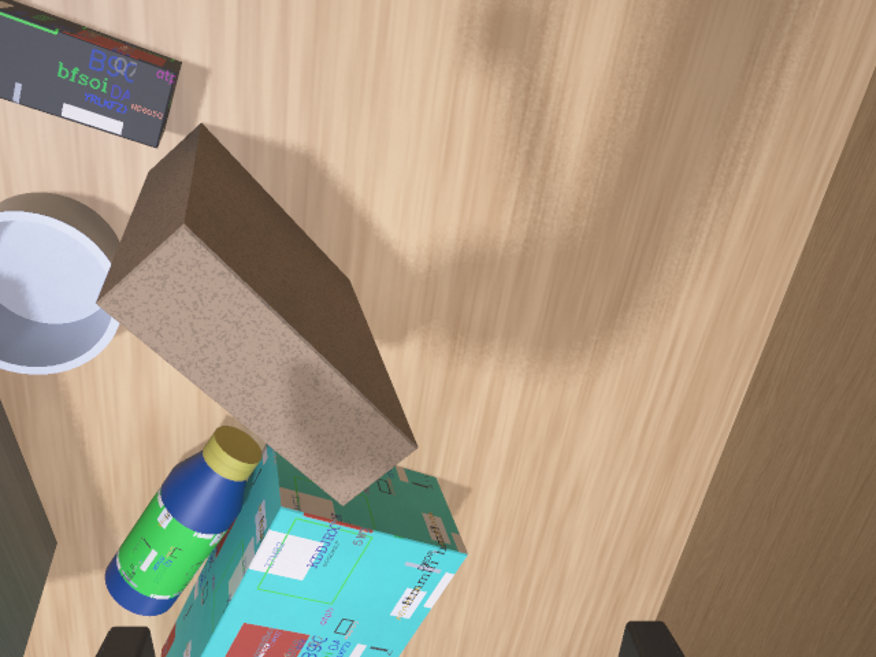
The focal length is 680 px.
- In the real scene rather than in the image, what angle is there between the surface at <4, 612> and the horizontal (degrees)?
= 90
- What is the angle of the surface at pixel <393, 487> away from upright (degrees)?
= 0
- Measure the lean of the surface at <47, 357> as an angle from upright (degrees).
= 4
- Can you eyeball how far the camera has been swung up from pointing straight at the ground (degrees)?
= 31
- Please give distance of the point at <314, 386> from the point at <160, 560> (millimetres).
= 215
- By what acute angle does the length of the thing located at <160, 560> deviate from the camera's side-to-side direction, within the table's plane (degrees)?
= 52
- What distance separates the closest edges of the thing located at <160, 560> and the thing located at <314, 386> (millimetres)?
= 74
